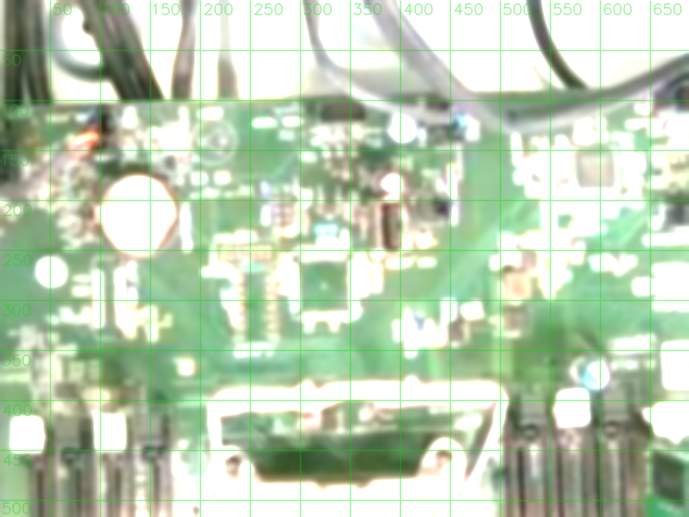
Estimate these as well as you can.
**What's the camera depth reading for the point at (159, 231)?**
22.9 centimeters

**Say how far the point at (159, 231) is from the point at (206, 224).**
1.4 centimeters

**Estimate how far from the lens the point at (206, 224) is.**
23.7 centimeters

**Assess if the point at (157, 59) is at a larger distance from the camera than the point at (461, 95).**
Yes

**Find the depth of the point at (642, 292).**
24.9 centimeters

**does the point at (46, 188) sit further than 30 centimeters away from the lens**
No

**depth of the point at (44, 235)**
23.2 centimeters

